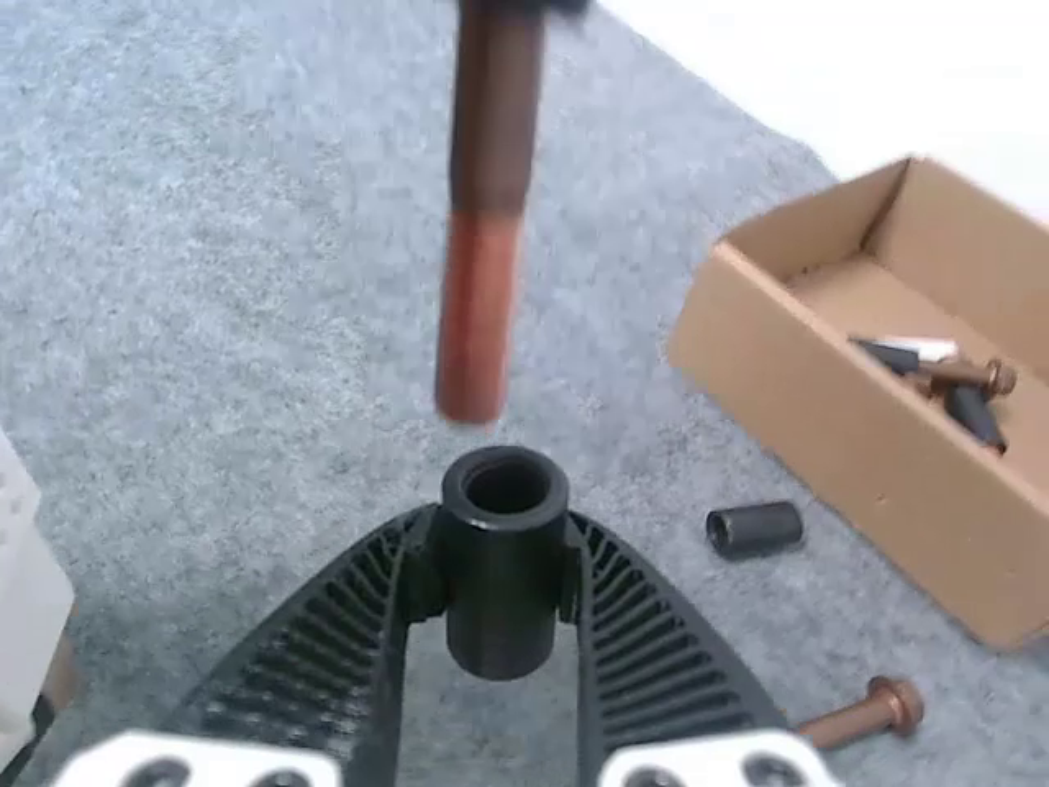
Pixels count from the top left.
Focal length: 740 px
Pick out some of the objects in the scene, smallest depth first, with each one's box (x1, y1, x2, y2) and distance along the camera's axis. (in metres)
brown bolt: [797, 676, 924, 749]; 0.252 m
brown bolt: [920, 357, 1018, 398]; 0.355 m
cardboard box: [670, 159, 1049, 649]; 0.428 m

